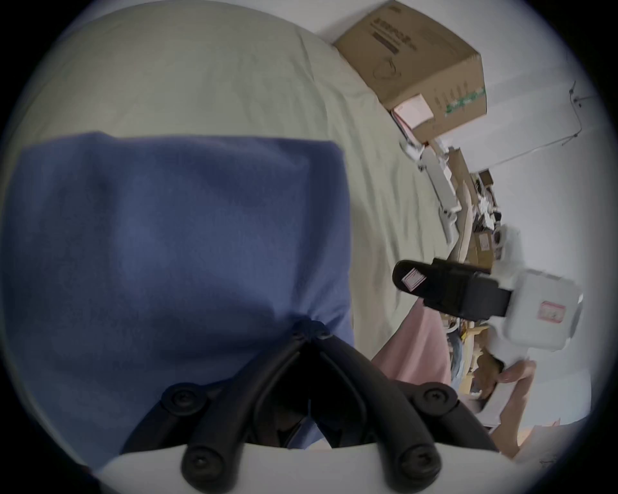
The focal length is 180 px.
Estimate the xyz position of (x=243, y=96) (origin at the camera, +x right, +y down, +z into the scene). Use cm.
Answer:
(-7.0, -16.1, 14.2)

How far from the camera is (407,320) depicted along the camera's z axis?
0.24 meters

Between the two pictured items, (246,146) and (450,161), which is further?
(450,161)

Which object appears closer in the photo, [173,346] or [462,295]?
[173,346]

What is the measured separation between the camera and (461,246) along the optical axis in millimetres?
736

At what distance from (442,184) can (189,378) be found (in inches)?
33.25

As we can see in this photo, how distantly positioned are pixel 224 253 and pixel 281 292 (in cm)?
4.5

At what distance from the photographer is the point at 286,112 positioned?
0.17 meters

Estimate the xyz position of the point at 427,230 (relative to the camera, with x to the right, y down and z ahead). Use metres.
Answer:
(0.272, -0.040, 0.364)

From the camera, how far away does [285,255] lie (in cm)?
12.8

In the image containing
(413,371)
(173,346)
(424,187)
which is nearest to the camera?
(173,346)

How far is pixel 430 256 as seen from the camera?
341mm

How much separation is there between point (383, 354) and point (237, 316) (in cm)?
19.7

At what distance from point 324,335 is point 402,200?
0.998 feet

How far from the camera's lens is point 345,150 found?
221mm

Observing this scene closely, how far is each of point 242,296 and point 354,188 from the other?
17.3 cm

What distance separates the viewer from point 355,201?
0.672 ft

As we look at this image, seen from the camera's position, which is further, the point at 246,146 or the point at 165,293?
the point at 246,146

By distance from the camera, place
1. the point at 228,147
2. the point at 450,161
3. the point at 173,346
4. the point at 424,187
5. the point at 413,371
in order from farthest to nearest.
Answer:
the point at 450,161, the point at 424,187, the point at 413,371, the point at 228,147, the point at 173,346

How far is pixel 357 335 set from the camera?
16.6cm

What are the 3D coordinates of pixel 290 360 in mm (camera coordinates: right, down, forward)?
(-8, 49, 70)

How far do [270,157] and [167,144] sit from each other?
0.08 m

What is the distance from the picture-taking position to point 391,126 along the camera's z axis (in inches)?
18.35
